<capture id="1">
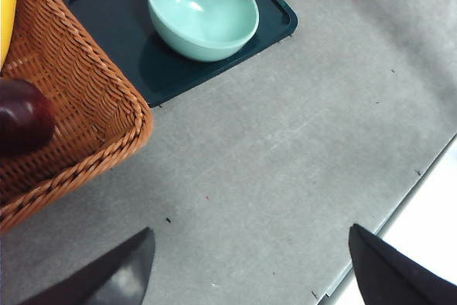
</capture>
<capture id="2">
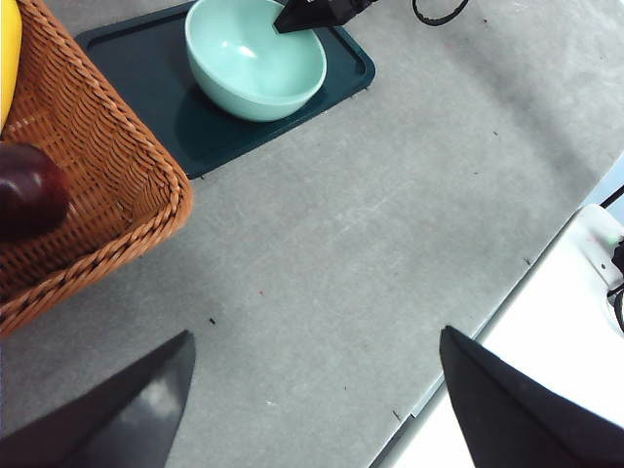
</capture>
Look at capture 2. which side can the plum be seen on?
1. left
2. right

1

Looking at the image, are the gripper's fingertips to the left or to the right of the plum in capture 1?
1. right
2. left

1

